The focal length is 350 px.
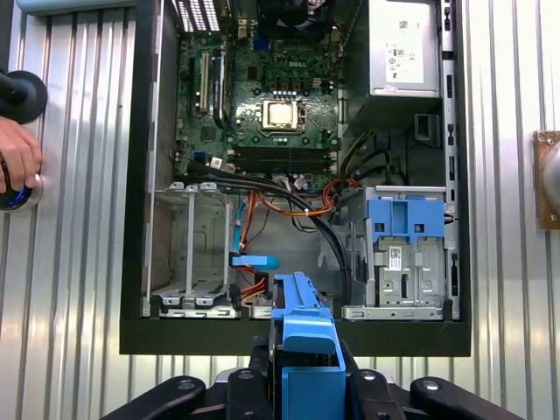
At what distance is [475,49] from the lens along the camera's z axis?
1.849 feet

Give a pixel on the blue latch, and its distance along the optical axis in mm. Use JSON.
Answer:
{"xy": [404, 229], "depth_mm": 365}

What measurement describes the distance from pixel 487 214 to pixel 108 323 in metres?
0.605

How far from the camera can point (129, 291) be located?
13.54 inches

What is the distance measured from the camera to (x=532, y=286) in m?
0.532

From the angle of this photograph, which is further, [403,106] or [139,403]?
[403,106]

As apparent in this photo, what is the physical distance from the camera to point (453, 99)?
1.232 ft

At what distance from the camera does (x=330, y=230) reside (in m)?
0.416

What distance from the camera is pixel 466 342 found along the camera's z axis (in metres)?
0.351

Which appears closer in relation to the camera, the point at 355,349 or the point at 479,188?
the point at 355,349

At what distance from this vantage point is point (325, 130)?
518mm

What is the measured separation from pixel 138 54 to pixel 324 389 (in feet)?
1.239

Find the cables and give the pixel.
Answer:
(332,241)

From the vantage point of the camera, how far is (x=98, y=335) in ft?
1.668

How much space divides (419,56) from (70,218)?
52.7 centimetres

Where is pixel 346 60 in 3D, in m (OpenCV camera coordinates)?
(0.097, -0.224, 0.502)

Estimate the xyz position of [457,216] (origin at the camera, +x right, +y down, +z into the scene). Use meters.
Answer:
(0.188, 0.002, 0.365)

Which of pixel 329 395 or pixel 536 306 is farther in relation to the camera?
pixel 536 306

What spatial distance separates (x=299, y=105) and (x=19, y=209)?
1.458 ft
